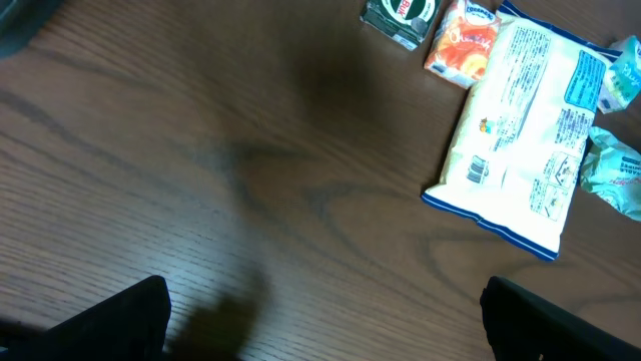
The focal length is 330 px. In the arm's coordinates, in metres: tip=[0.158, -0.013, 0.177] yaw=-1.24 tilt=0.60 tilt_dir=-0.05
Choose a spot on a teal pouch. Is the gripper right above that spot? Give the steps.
Teal pouch: pixel (611, 169)
Where the gripper would land: (266, 239)
Offset right in the picture ≈ 0.340 m
Offset up in the picture ≈ 0.070 m
Picture right, in the arm's axes = (cos(yaw), sin(yaw)) = (cos(-1.24), sin(-1.24)) = (0.325, -0.946)
Picture up, in the arm's axes = (-sin(yaw), cos(yaw)) = (0.946, 0.325)
Move = offset right * picture right + offset up * picture up = 0.340 * (0.325, -0.946) + 0.070 * (0.946, 0.325) = (0.177, -0.299) m
New position = tip + move = (0.158, -0.013) + (0.177, -0.299) = (0.335, -0.312) m
Length of the move = sqrt(0.177^2 + (-0.299)^2) = 0.347 m
Lined up (within 0.02 m)? 0.347 >= 0.02, so no
